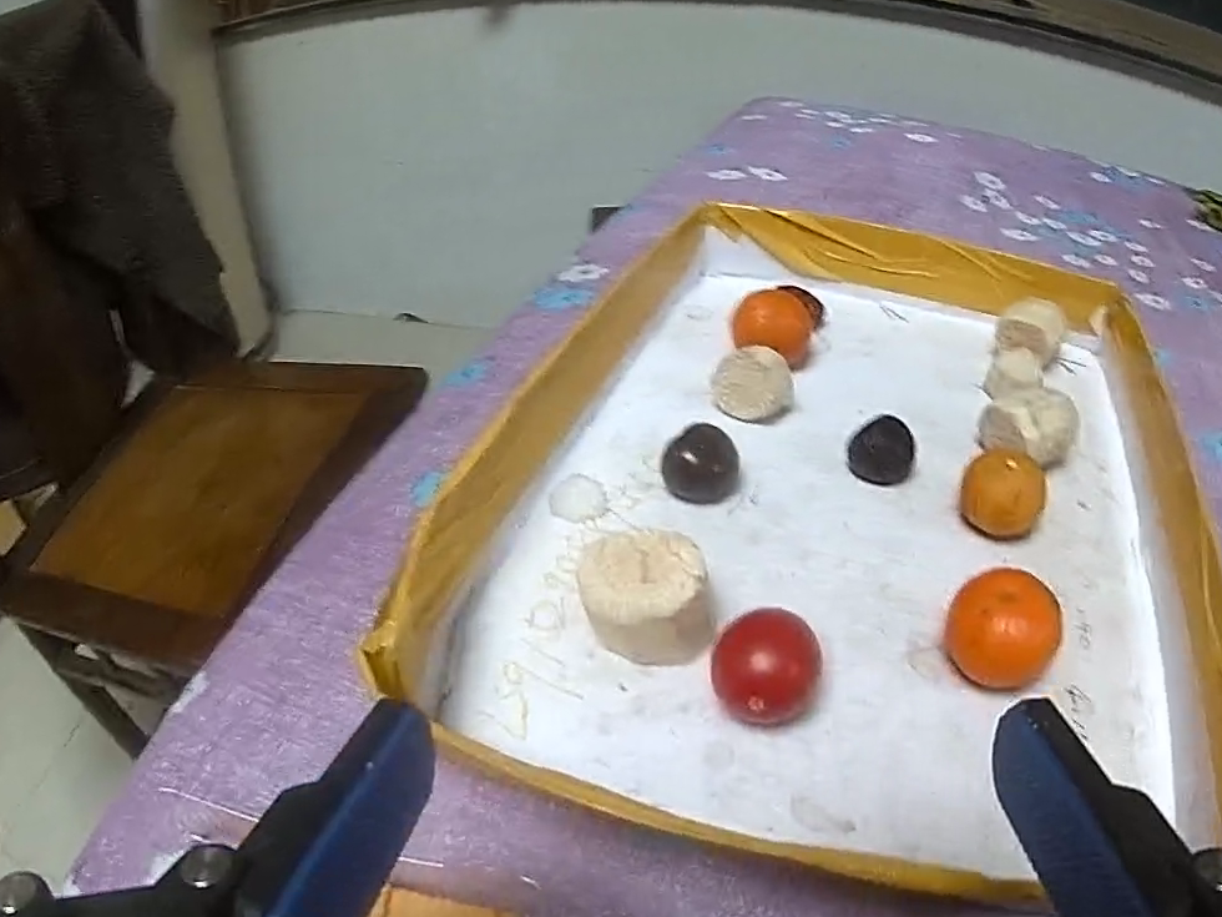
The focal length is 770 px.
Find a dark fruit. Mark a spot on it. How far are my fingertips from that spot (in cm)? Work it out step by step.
Where the fingertips would meet: at (708, 692), depth ≈ 13.1 cm
Dark fruit: at (697, 464), depth ≈ 25.4 cm
Forward = object depth − fingertip depth = 25.4 − 13.1 = 12.3 cm
Right of the fingertips ≈ -0.4 cm
Down from the fingertips ≈ -4.4 cm
Distance = √(forward² + right² + down²) = √(12.3² + (-0.4)² + (-4.4)²) = 13.1 cm
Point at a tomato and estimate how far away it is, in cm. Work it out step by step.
Position in the image: (767, 661)
Edge pixels: (766, 608), (766, 725)
Size in pixels = 725 − 608 = 117 px
Actual size ≈ 3.0 cm
Depth = focal length × actual size / size in pixels = 770 × 3.0 / 117 = 19.7 cm
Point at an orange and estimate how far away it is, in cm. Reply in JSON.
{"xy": [1003, 628], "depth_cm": 19.3}
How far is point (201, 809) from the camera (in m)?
0.16
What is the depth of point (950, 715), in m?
0.20
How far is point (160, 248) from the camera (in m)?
0.69
